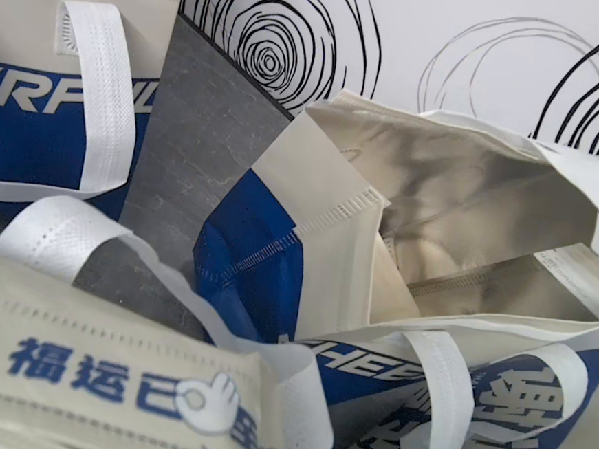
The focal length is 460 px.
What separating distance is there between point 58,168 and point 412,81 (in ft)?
1.403

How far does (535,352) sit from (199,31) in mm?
600

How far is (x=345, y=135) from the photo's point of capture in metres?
0.234

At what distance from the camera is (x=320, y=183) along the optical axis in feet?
0.812

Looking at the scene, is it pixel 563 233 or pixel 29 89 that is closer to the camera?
pixel 29 89

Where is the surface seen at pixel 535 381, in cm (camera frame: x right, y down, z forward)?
(17.7, 11.0, 37.4)

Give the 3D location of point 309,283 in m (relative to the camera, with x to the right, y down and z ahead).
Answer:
(0.005, 0.033, 0.282)

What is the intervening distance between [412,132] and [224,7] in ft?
1.692

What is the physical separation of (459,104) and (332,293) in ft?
1.302

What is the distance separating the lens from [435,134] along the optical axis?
22.8 cm

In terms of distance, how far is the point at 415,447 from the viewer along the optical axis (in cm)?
29.6

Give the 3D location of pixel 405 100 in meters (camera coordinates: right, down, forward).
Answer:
(0.130, -0.147, 0.596)

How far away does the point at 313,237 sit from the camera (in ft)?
0.926

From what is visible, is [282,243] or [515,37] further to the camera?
[515,37]

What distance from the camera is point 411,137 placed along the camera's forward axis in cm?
23.3

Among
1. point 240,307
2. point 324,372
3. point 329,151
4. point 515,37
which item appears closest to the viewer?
point 329,151

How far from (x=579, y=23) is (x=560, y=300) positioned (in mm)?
294

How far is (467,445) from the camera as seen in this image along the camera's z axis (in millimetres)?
326

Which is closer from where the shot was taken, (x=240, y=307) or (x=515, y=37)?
(x=240, y=307)

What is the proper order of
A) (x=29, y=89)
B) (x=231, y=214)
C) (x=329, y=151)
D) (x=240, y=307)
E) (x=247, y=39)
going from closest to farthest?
(x=329, y=151) → (x=29, y=89) → (x=231, y=214) → (x=240, y=307) → (x=247, y=39)

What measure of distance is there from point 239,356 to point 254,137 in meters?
0.512

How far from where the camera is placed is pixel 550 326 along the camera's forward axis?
10.34 inches

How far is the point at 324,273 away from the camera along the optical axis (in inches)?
10.50
